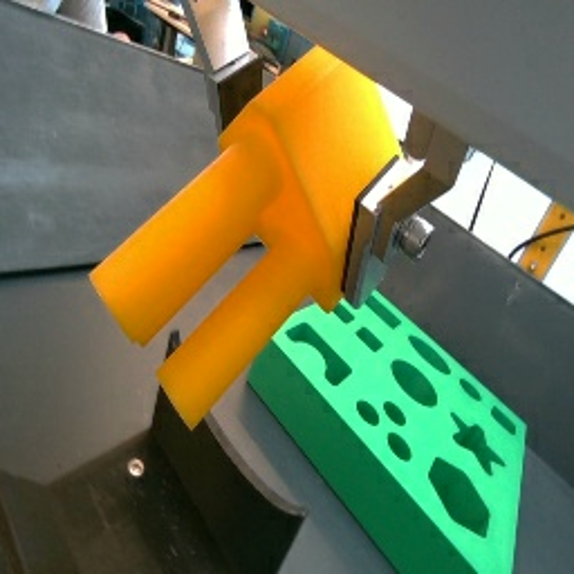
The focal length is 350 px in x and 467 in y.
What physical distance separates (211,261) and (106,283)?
0.101ft

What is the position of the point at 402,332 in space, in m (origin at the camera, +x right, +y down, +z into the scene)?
(0.152, 0.043, 0.436)

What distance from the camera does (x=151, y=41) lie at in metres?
3.003

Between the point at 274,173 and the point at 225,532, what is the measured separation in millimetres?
176

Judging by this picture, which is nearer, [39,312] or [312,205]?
[312,205]

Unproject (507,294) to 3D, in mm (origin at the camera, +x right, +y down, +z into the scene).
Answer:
(324, 9, 494)

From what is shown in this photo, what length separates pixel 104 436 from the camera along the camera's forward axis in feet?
0.812

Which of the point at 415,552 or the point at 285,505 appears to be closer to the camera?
the point at 285,505

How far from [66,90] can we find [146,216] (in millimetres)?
125

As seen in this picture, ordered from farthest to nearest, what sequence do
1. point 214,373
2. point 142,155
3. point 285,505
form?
point 142,155
point 285,505
point 214,373

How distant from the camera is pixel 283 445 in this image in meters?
0.309

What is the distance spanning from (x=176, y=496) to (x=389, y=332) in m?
0.283

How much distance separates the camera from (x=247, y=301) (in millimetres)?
122

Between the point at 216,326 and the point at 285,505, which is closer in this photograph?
the point at 216,326

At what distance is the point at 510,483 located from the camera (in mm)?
312

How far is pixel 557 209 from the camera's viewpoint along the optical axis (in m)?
0.500

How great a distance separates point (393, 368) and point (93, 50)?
0.436m

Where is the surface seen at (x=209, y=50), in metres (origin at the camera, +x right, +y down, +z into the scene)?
(-0.028, -0.069, 0.136)

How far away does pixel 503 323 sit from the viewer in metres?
0.495

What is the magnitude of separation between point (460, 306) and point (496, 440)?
0.203m

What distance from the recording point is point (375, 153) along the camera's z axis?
0.130 meters

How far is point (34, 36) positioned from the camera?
1.155 feet

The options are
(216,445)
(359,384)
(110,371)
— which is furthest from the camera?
(359,384)
